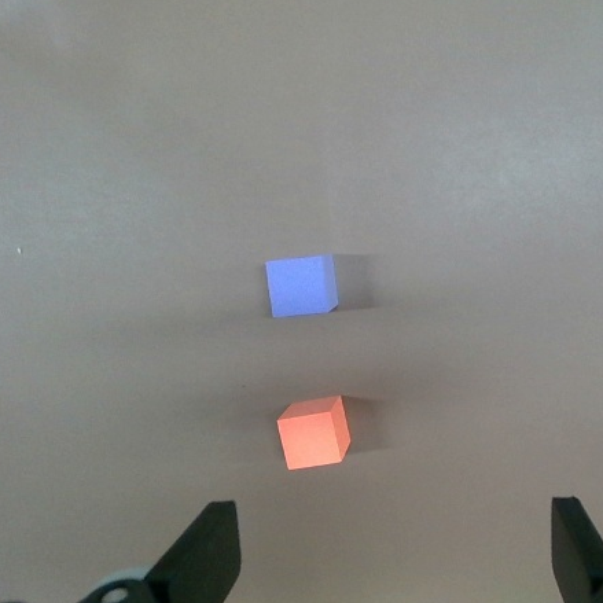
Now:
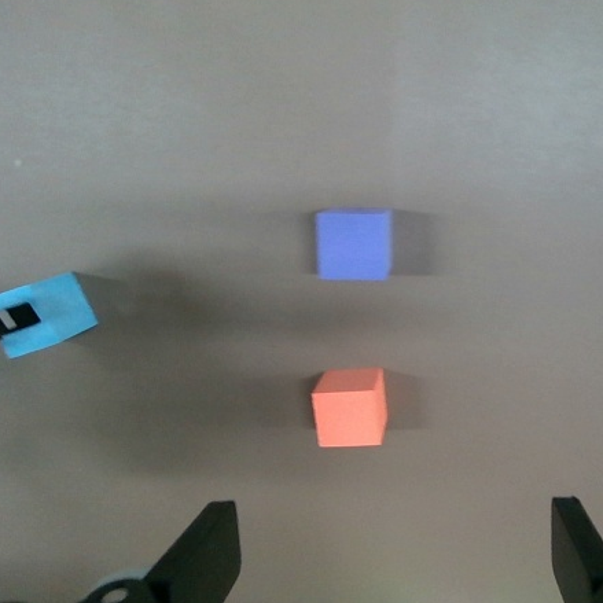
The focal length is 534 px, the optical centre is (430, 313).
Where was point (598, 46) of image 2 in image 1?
[485, 102]
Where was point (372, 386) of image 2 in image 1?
[331, 409]
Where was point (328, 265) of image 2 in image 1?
[279, 306]
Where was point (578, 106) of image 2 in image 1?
[477, 152]
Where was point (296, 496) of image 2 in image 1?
[277, 527]
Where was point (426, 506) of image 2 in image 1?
[398, 523]
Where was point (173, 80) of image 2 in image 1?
[144, 169]
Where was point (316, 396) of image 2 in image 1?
[281, 422]
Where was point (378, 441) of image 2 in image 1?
[341, 459]
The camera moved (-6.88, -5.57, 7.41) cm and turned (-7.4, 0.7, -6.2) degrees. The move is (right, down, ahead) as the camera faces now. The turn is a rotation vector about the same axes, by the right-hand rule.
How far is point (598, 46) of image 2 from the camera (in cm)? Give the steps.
Match in image 1: (485, 102)
Lens distortion: small
Without the rotation = (485, 102) rotated by (7.4, -0.7, 6.2) degrees = (509, 26)
Disparity in x = 509 − 598 = -89 px
Pixels from centre = 509 − 430 = 79 px
Depth = (focal length × move right − pixels from centre × move ahead) ÷ disparity = (534 × (-6.88) − 79 × 7.41) ÷ (-89) = (-3673.92 − 585.39) ÷ (-89) = -4259.31 ÷ (-89) = 47.9 cm
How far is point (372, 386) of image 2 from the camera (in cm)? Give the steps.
Match in image 1: (331, 409)
Lens distortion: small
Without the rotation = (331, 409) rotated by (7.4, -0.7, 6.2) degrees = (320, 328)
Disparity in y = 328 − 386 = -58 px
Pixels from centre = 328 − 313 = 15 px
Depth = (focal length × move down − pixels from centre × move ahead) ÷ disparity = (534 × (-5.57) − 15 × 7.41) ÷ (-58) = (-2974.38 − 111.15) ÷ (-58) = -3085.53 ÷ (-58) = 53.2 cm
